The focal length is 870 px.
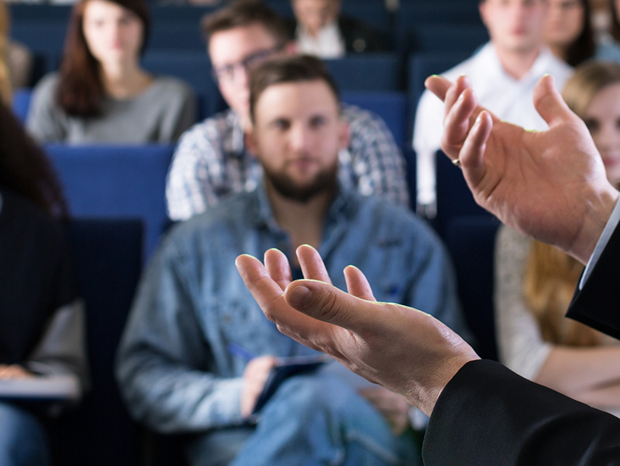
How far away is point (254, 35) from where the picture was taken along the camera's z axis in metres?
1.95

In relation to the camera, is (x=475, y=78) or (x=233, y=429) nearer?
(x=233, y=429)

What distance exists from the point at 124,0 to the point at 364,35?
124cm

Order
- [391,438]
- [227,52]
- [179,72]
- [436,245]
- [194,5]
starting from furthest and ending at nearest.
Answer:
[194,5], [179,72], [227,52], [436,245], [391,438]

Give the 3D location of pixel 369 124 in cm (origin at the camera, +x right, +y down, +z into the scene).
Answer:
(12, -23, 183)

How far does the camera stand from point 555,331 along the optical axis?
4.39 feet

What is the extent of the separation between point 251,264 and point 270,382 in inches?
26.1

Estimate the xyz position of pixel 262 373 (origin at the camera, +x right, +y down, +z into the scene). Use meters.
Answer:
(-0.06, 0.19, 1.15)

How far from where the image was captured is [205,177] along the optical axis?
68.7 inches

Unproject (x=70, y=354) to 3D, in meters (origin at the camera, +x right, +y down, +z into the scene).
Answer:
(-0.35, 0.18, 1.30)

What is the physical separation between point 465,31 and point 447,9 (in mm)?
608

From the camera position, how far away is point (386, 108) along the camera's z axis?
93.9 inches

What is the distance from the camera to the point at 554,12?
2.41 m

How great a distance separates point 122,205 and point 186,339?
65 cm

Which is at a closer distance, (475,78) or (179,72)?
(475,78)

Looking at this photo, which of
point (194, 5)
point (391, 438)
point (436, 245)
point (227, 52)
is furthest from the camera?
point (194, 5)

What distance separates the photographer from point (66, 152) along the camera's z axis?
1858 mm

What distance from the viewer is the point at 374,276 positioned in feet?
4.27

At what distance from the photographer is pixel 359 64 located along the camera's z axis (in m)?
2.78

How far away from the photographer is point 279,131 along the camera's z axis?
4.69ft

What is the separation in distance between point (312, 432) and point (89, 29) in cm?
149

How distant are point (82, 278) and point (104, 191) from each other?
0.48 meters
